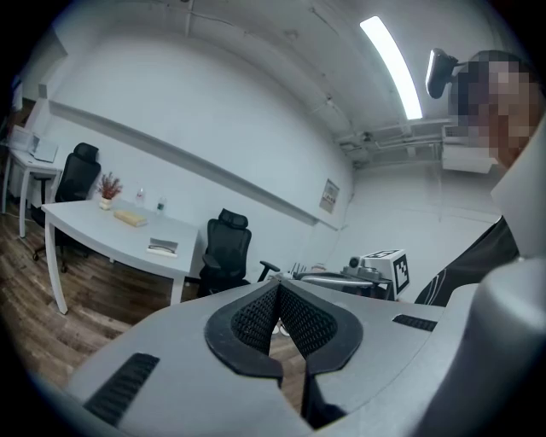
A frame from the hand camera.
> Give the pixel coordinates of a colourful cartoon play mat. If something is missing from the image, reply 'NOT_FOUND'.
NOT_FOUND
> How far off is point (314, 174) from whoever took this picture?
~1.99 meters
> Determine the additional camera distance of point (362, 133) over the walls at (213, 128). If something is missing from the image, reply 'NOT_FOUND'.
~0.46 meters
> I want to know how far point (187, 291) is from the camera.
~1.25 meters
